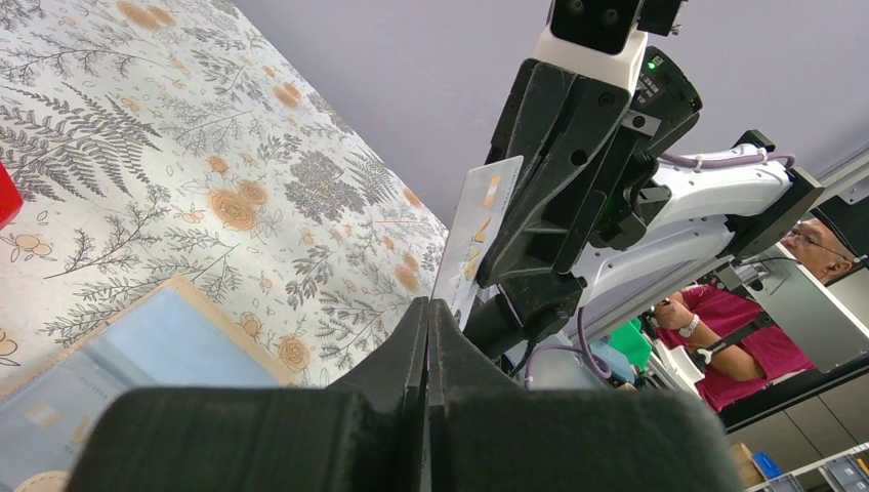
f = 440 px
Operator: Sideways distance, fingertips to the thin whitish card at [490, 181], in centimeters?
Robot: right 2.1 centimeters
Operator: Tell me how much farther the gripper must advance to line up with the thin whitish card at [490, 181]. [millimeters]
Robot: 37 millimeters
